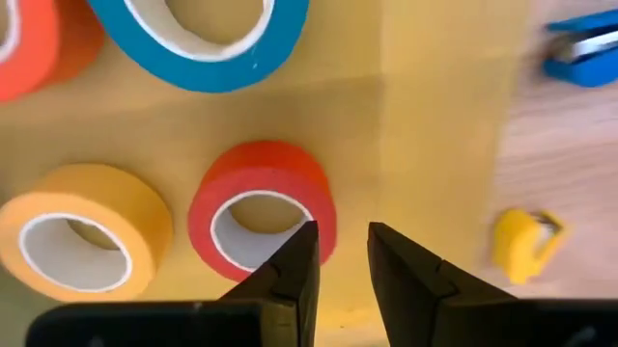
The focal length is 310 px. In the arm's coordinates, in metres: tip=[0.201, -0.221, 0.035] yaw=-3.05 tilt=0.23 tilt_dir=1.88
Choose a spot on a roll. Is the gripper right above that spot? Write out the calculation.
Roll: pixel (265, 168)
Spot straight below the gripper: (332, 186)
Gap right in the picture ~ -0.027 m
Gap up in the picture ~ 0.014 m
Picture right, in the arm's axes = (cos(yaw), sin(yaw)) = (cos(-3.05), sin(-3.05)) = (-0.996, -0.091)
Picture up, in the arm's axes = (-sin(yaw), cos(yaw)) = (0.091, -0.996)
Move = gap right * picture right + gap up * picture up = -0.027 * (-0.996, -0.091) + 0.014 * (0.091, -0.996) = (0.028, -0.011) m
New position = tip + move = (0.201, -0.221) + (0.028, -0.011) = (0.229, -0.232) m
Distance to move = sqrt(0.028**2 + (-0.011)**2) = 0.030 m
Lined up (within 0.02 m)? 0.030 >= 0.02, so no
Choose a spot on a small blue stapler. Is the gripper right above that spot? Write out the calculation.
Small blue stapler: pixel (580, 63)
Spot straight below the gripper: (332, 186)
Gap right in the picture ~ 0.091 m
Gap up in the picture ~ 0.049 m
Picture right, in the arm's axes = (cos(yaw), sin(yaw)) = (cos(-3.05), sin(-3.05)) = (-0.996, -0.091)
Picture up, in the arm's axes = (-sin(yaw), cos(yaw)) = (0.091, -0.996)
Move = gap right * picture right + gap up * picture up = 0.091 * (-0.996, -0.091) + 0.049 * (0.091, -0.996) = (-0.086, -0.057) m
New position = tip + move = (0.201, -0.221) + (-0.086, -0.057) = (0.115, -0.278) m
Distance to move = sqrt((-0.086)**2 + (-0.057)**2) = 0.103 m
Lined up (within 0.02 m)? 0.103 >= 0.02, so no
